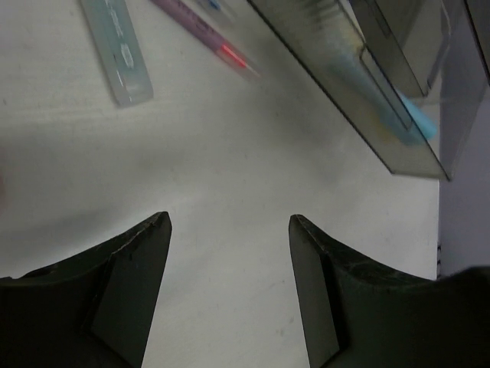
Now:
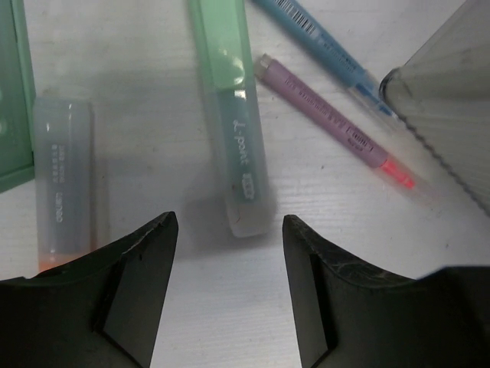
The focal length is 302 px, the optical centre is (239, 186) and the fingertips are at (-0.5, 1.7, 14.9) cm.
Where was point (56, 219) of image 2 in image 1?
out of view
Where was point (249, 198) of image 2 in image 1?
[130, 67]
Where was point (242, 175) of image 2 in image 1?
[120, 45]
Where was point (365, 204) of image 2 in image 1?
[209, 78]
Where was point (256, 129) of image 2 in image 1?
[124, 7]
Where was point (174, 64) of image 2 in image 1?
out of view
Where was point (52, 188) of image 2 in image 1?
out of view
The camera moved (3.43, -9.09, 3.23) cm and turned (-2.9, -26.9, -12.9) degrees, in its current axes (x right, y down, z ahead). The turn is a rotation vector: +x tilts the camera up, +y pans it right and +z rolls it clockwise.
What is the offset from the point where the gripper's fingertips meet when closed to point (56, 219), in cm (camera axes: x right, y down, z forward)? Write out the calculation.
Match in image 1: out of view, so can't triangulate
Depth ≈ 14.7 cm
Right of the camera = (x − centre x) × depth / focal length = (56 − 239) × 14.7 / 302 = -8.9 cm
Down from the camera = (y − centre y) × depth / focal length = (219 − 186) × 14.7 / 302 = 1.6 cm
From the fingertips = (right, down, depth) − fingertips = (-8.9, 1.6, 14.7) − (-0.5, 1.7, 14.9) = (-8.4, -0.1, -0.2) cm
Is that point where the fingertips would close? no
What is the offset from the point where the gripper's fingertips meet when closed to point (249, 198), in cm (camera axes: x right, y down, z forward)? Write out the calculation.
Match in image 1: (130, 67)
Lens distortion: small
With the camera's turn undone = (130, 67) rotated by (2.9, 26.9, 12.9) degrees = (305, 48)
Parallax in y = 48 − 198 = -150 px
Pixels from centre = 48 − 186 = -138 px
Depth = (focal length × move down − pixels from centre × move ahead) / parallax = (302 × (-9.09) − (-138) × 3.23) / (-150) = (-2745.18 − (-445.74)) / (-150) = -2299.44 / (-150) = 15.3 cm
Right of the camera = (x − centre x) × depth / focal length = (249 − 239) × 15.3 / 302 = 0.5 cm
Down from the camera = (y − centre y) × depth / focal length = (198 − 186) × 15.3 / 302 = 0.6 cm
From the fingertips = (right, down, depth) − fingertips = (0.5, 0.6, 15.3) − (-0.5, 1.7, 14.9) = (1.0, -1.1, 0.4) cm
Is that point where the fingertips would close? maybe
